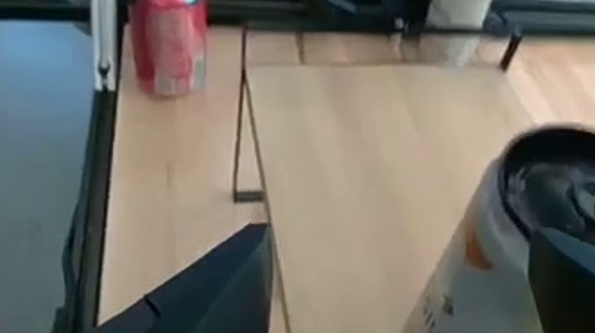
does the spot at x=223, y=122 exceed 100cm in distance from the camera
No
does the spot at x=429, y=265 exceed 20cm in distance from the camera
Yes
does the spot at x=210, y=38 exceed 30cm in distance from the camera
Yes
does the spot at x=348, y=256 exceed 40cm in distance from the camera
No
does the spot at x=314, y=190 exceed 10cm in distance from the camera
Yes
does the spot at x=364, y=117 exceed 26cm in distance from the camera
Yes
